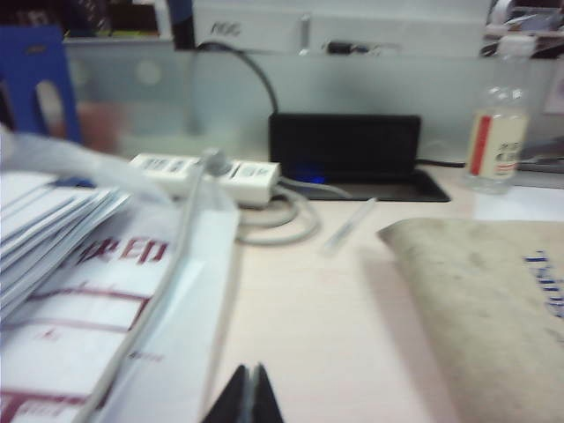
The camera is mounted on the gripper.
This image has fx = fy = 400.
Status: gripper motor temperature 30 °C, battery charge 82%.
Okay, point (539,330) versus the power strip at (252,182): which one's closer to the camera? -> Should be point (539,330).
If you measured straight from the power strip at (252,182) to point (197,29) with a ruler, what would you get (cm)? -> That's roughly 47.3 centimeters.
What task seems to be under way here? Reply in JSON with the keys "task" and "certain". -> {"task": "possibly handling items on a cluttered desk, but nothing is clearly being held", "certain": false}
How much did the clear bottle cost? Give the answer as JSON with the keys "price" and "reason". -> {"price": null, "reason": "the photo does not show what was paid for the bottle"}
Tell me the distance between the camera and the table at (325,335). [cm] -> I'd estimate 32.2 centimeters.
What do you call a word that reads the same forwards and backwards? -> It is called a palindrome.
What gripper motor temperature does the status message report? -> The reported gripper motor temperature is 30 °C.
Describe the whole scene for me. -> A pale desk is cluttered with a plastic bag and papers on the left and a beige fabric-like bag on the right. Further back are a white power strip with cables, a black device and a clear bottle with a red and cream label. A frosted partition runs behind them, and the picture is rather blurry.
